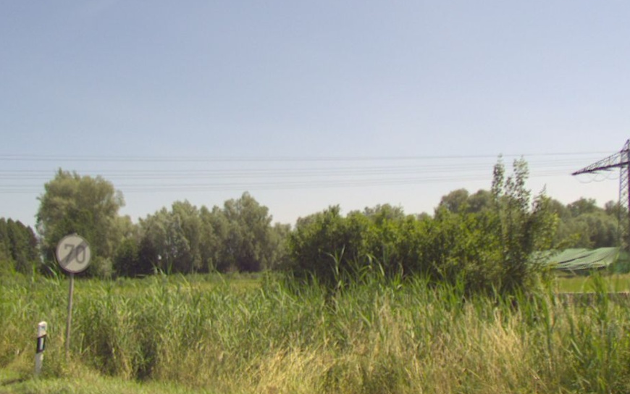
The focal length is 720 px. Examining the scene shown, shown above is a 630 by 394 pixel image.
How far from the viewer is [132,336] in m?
13.9

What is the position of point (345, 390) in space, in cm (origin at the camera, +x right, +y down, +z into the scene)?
(40, 238, 906)

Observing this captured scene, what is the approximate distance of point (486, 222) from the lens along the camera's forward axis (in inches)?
712

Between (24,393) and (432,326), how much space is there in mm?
5896

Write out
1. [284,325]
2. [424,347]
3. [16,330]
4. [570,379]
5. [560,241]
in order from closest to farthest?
[570,379] → [424,347] → [284,325] → [16,330] → [560,241]

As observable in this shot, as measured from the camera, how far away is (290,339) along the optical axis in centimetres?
1179

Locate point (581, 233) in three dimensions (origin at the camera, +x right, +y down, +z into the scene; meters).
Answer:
(5.85, 0.84, 16.67)

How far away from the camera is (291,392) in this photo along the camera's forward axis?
32.0 feet

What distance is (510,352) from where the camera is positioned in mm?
8406

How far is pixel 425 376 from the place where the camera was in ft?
28.7

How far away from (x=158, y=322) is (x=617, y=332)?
698cm

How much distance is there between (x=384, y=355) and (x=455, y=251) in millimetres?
8887

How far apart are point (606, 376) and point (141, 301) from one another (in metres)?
8.90

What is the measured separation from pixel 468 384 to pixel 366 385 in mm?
1232

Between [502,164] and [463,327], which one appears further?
[502,164]

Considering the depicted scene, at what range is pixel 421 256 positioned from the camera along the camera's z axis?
1748cm

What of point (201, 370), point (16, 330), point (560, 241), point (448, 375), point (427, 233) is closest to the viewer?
point (448, 375)

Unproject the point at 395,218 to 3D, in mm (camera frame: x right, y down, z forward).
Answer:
(1932, 535, 17966)

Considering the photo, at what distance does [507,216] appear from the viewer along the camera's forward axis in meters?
16.9

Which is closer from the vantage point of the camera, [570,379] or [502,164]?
[570,379]

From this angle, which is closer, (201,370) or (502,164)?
(201,370)

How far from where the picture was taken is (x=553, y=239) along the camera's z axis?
53.9 ft

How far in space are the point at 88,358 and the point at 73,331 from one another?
1.27 m
